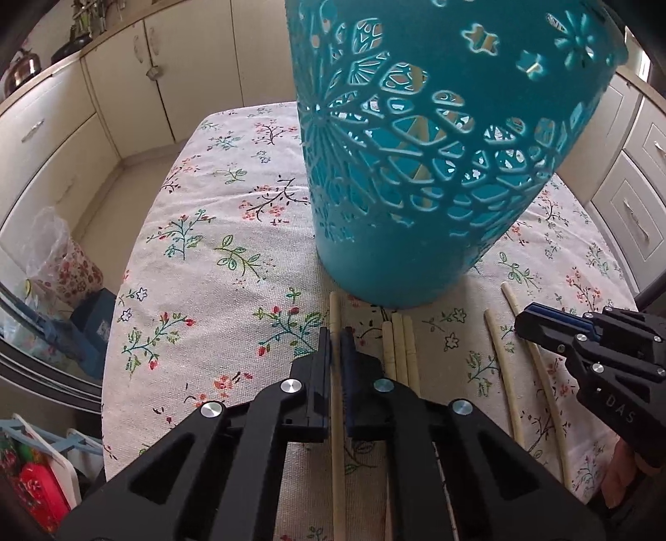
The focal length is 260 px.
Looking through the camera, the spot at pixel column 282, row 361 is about 123 mm away.
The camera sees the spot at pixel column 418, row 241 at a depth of 86 mm.
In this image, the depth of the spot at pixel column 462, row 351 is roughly 126 mm.
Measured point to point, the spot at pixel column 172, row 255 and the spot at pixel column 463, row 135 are 178 mm apart.
